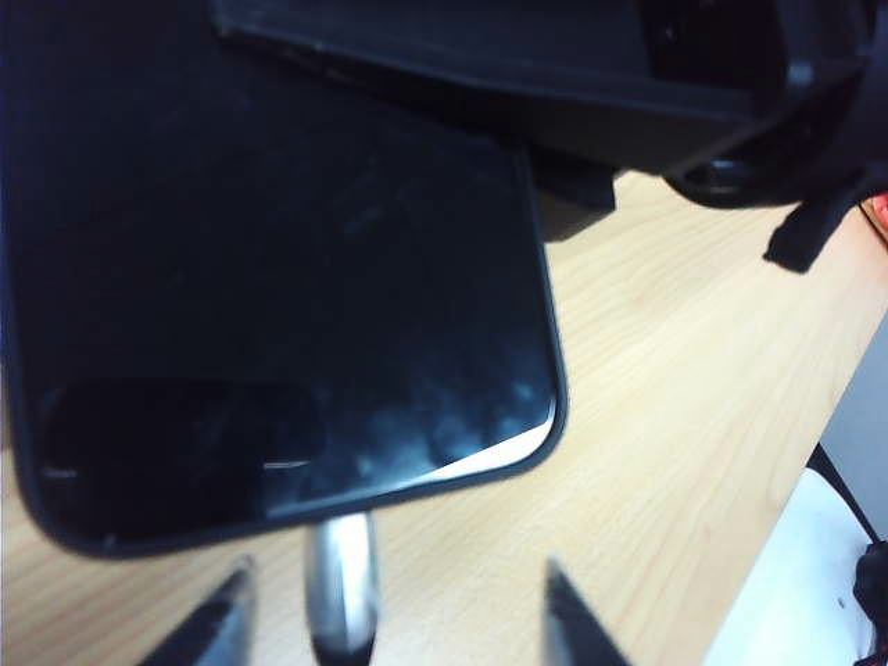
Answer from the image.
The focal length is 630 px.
Question: what depth is the phone near 279,264 at
Answer: 0.094 metres.

Question: Give the straight-line distance between the charging port near 326,509 and the tool tip.
Answer: 0.016 metres.

Question: What move in the plane at right angles to the fingers makes the tool tip face the phone near 279,264 head-on?
Answer: Left: 0.017 metres / up: 0.043 metres.

Question: I need to line up with the plug near 344,584. How far sideways?
Answer: Left: 0.007 metres.

